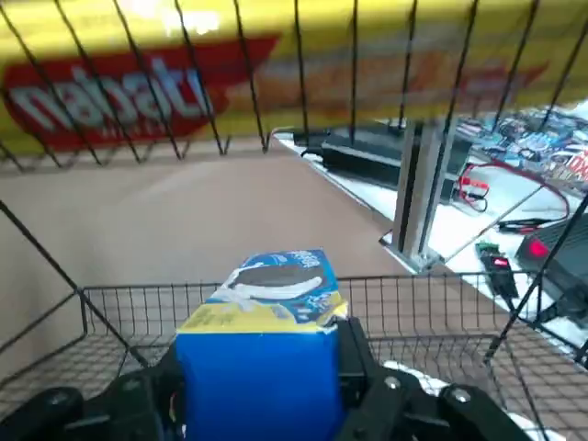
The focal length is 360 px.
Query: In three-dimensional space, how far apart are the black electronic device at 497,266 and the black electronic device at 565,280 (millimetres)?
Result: About 77 millimetres.
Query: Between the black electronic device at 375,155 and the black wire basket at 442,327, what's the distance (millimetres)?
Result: About 312 millimetres.
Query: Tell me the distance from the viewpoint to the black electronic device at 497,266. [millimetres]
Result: About 482 millimetres.
